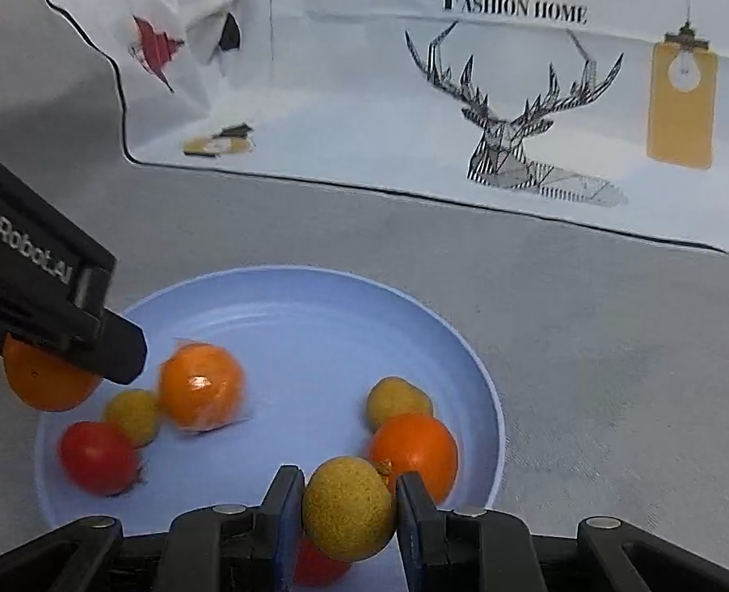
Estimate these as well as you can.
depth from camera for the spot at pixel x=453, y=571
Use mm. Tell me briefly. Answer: Its depth is about 90 mm.
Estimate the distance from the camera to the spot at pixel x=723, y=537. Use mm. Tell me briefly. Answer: I'd say 213 mm.
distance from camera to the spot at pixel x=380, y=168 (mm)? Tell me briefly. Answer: Approximately 456 mm.
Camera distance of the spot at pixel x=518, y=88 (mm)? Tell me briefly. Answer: About 500 mm.
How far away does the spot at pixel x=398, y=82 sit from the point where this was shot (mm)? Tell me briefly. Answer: About 529 mm from the camera.
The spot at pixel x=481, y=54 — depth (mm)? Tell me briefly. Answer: Roughly 500 mm from the viewpoint.
